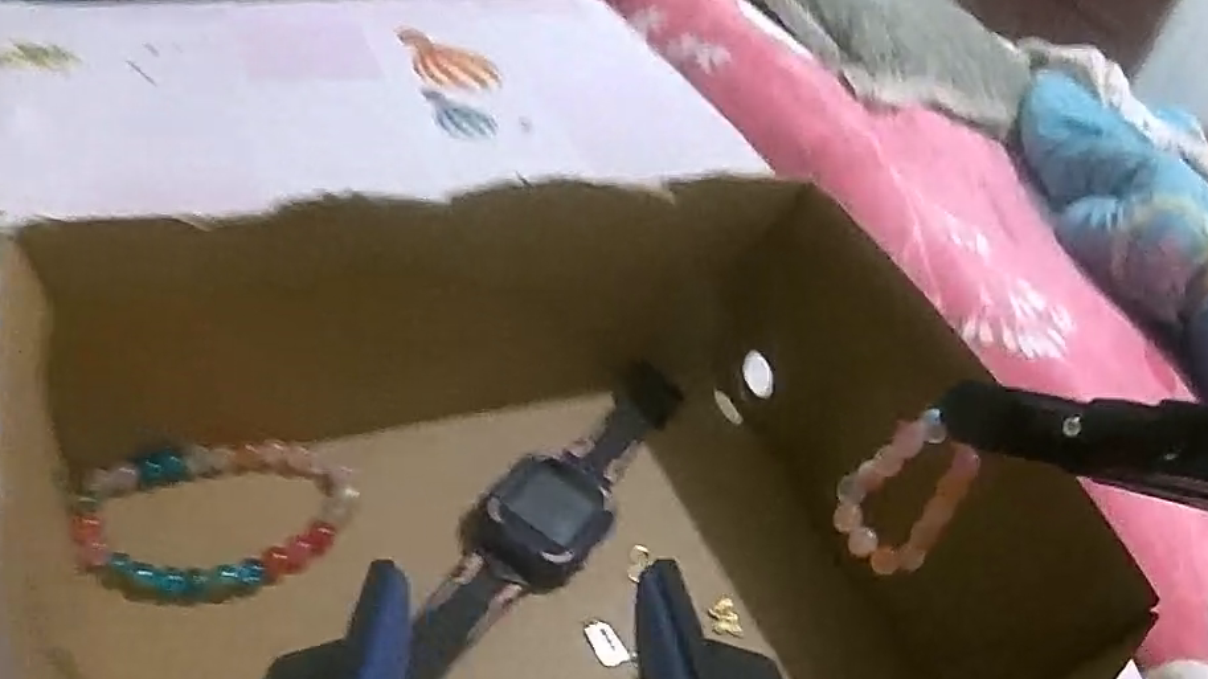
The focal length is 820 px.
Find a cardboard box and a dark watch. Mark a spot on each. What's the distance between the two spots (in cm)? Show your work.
Cardboard box: at (426, 342), depth ≈ 24.0 cm
Dark watch: at (536, 527), depth ≈ 23.9 cm
Gap in the image plane ≈ 6.4 cm
Depth gap = 24.0 - 23.9 = 0.1 cm
Total distance = sqrt(gap in the image plane^2 + depth gap^2) = sqrt(6.4^2 + 0.1^2) = 6.4 cm
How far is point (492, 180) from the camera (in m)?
0.387
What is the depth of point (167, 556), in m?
0.213
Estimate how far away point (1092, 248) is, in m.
0.488
